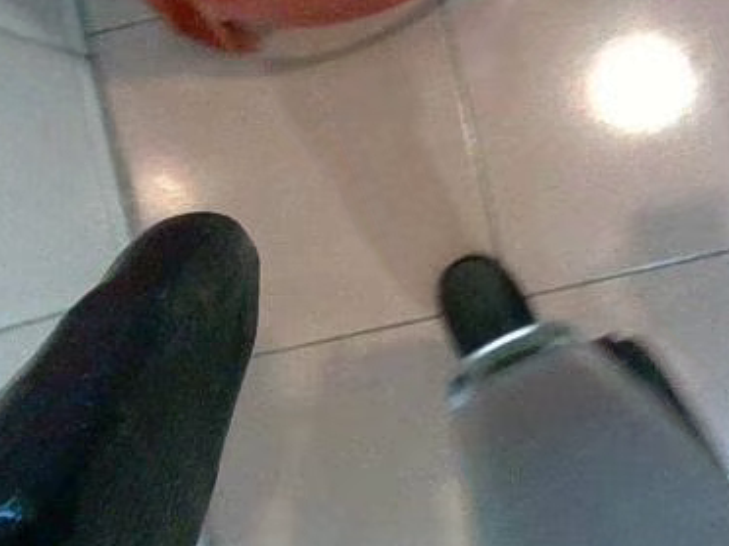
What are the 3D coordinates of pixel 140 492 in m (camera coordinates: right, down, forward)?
(-0.019, 0.019, 0.073)

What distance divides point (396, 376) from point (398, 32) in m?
0.29

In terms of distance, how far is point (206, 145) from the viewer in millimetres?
680

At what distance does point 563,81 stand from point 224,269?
1.912 ft

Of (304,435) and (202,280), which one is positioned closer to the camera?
(202,280)

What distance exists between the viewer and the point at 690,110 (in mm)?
612

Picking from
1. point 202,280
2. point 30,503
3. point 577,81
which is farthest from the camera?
point 577,81

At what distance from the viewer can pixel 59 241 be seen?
2.019 ft

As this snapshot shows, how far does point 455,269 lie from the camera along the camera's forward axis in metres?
0.67

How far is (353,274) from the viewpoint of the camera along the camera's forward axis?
0.68 m

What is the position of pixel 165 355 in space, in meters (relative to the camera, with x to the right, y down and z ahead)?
(-0.017, 0.007, 0.074)

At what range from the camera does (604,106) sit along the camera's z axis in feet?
2.05

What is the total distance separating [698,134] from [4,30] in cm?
51.8

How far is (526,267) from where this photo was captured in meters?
0.66

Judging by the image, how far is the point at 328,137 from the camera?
2.158 ft

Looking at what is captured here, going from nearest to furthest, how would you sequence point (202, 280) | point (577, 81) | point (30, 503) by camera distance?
point (30, 503), point (202, 280), point (577, 81)

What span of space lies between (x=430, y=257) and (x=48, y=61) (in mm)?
329

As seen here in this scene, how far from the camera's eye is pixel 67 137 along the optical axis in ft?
2.08

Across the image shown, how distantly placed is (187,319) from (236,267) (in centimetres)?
1.6

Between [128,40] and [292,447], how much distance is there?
37.0 cm

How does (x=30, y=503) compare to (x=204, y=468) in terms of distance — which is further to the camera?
(x=204, y=468)

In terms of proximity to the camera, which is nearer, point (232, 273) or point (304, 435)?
point (232, 273)

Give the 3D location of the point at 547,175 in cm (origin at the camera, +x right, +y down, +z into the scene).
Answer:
(15.1, -8.0, 64.3)
